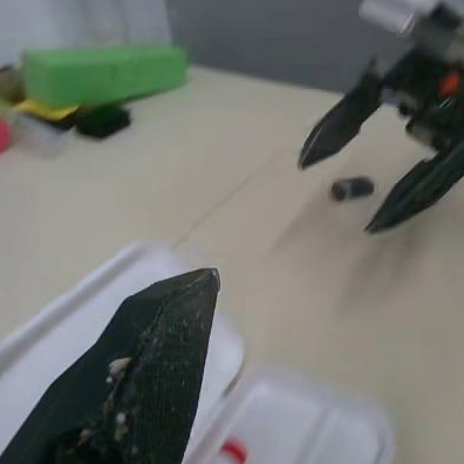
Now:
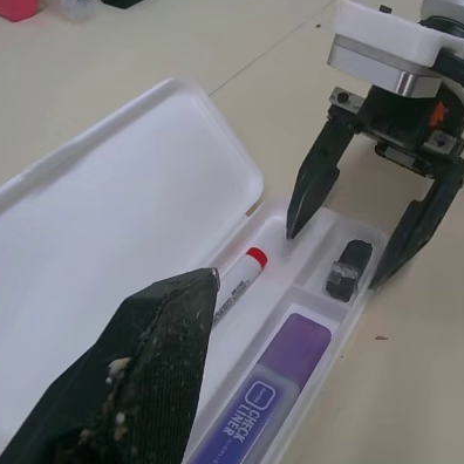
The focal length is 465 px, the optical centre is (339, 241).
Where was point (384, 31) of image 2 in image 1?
moved
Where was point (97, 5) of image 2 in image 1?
[72, 138]
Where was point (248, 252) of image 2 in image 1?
[224, 447]
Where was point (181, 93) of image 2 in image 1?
[145, 262]
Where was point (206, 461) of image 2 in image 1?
out of view
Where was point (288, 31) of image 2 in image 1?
[268, 159]
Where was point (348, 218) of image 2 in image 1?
[342, 387]
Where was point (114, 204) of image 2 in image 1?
hidden
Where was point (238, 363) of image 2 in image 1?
out of view
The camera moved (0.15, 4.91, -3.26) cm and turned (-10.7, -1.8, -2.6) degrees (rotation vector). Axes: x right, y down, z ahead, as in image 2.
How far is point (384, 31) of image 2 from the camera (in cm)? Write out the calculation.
In image 1: it moved, so can't triangulate
Estimated depth ≈ 17.5 cm
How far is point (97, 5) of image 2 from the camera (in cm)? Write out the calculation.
In image 1: (72, 138)
Lens distortion: too large to triangulate
Estimated depth ≈ 52.0 cm
